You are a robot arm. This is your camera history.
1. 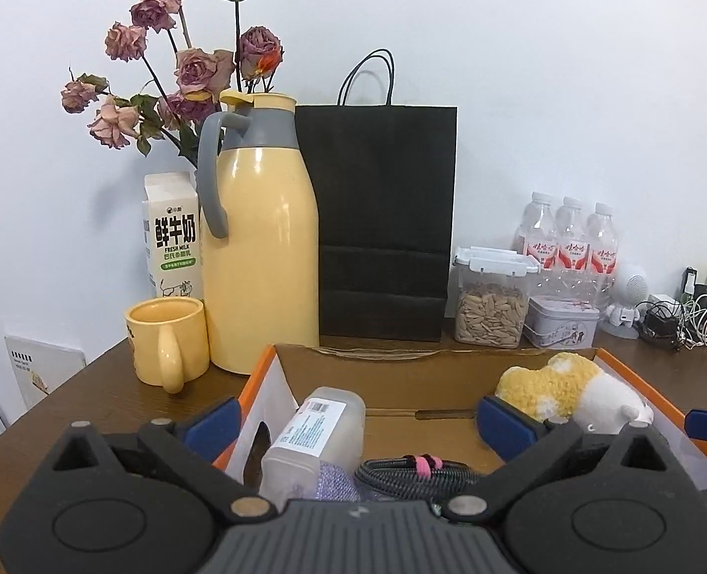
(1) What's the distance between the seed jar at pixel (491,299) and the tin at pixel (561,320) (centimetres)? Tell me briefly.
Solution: Approximately 11.7cm.
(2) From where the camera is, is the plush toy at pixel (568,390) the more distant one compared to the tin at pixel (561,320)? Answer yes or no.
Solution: No
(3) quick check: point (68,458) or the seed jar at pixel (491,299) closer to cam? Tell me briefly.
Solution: point (68,458)
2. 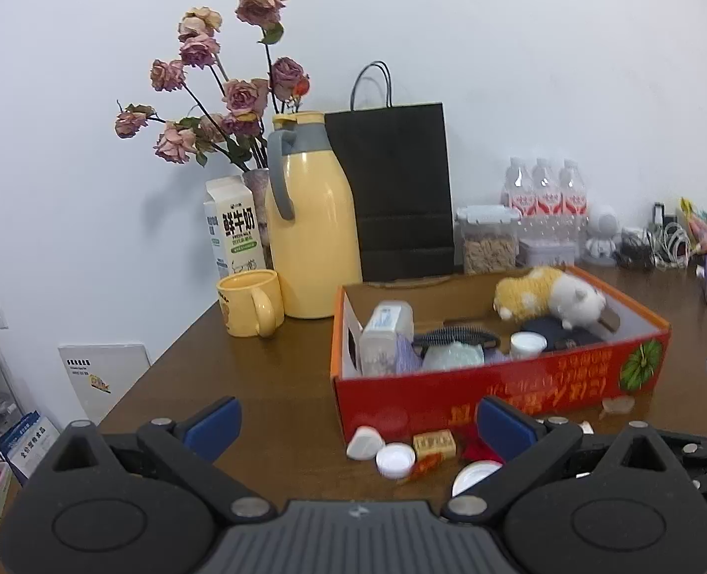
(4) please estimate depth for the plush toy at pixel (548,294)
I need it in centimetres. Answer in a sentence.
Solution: It's about 39.8cm away.
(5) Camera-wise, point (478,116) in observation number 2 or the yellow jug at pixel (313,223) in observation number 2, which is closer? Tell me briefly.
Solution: the yellow jug at pixel (313,223) in observation number 2
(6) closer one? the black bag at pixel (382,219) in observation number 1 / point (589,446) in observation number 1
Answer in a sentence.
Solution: Point (589,446) in observation number 1 is nearer the lens.
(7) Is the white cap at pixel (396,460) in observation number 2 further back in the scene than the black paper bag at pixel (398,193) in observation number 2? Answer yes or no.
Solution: No
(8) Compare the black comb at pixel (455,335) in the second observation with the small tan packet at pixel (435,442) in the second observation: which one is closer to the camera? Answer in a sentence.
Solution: The small tan packet is in front.
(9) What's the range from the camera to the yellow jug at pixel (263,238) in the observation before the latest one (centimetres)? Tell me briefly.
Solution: Somewhere near 36.8cm.
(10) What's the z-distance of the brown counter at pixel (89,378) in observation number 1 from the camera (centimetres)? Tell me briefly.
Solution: 35.6cm, roughly.
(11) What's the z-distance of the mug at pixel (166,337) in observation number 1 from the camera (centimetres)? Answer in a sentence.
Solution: It's roughly 32.7cm from the lens.
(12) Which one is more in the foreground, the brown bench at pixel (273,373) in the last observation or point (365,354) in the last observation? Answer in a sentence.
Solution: Point (365,354) in the last observation is closer.
